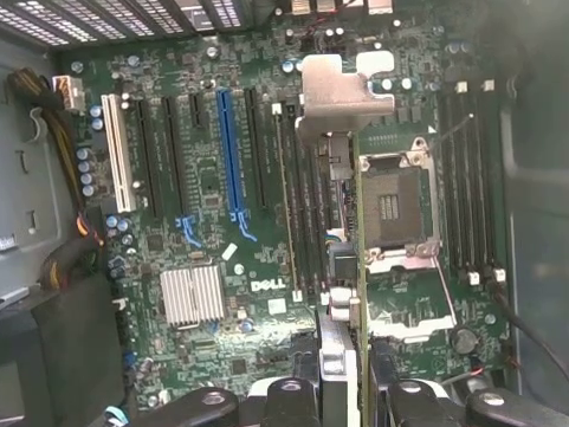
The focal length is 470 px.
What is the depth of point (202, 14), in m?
0.301
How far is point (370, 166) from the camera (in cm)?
35.4
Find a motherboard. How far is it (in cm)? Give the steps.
Pixel: (232, 224)
Edges: (108, 235), (497, 169)
Span in pixels = sqrt((497 - 108)**2 + (235 - 169)**2) = 395 px
Physical span ~ 30.3 cm
Depth = focal length * physical span / span in pixels = 470 * 30.3 / 395 = 36.1 cm
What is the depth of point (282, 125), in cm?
34.7
